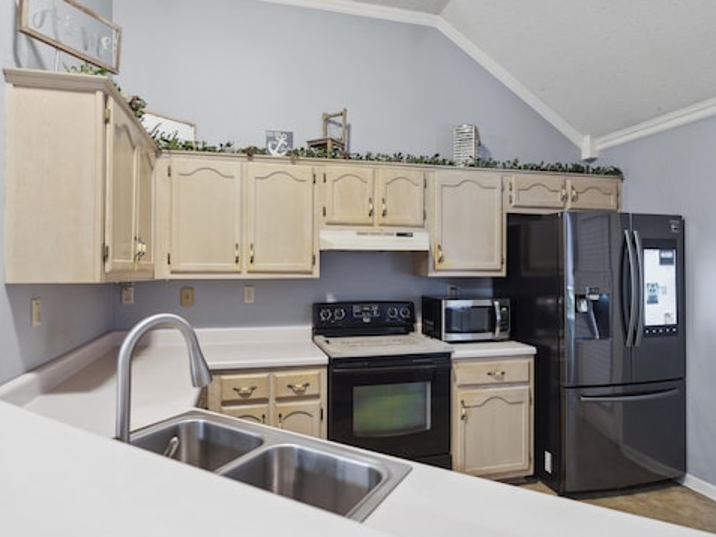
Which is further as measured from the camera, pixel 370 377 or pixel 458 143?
pixel 458 143

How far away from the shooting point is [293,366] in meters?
2.38

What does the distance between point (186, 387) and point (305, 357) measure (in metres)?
0.76

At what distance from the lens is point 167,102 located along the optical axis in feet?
9.15

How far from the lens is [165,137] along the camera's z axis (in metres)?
2.57

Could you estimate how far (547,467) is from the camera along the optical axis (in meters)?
2.69

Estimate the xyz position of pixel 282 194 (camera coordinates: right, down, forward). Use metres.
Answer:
(-0.47, -0.46, 2.62)

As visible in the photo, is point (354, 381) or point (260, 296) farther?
point (260, 296)

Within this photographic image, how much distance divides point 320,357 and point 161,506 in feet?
6.34

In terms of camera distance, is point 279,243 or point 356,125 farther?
point 356,125

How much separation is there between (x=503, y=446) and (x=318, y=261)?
166cm

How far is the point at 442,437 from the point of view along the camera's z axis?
2583 millimetres

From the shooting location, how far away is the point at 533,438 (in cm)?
278

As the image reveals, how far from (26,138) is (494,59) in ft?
10.3

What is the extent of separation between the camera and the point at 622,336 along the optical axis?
2.64m

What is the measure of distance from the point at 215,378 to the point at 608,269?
2.40 metres

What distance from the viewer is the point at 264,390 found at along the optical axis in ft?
7.67

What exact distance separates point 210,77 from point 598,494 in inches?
144

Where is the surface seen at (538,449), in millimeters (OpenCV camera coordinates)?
(1156, 1163, 2759)

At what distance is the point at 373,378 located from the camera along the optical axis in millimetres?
2459

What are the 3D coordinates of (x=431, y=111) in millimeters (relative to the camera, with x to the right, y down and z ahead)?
(562, -1206, 3249)
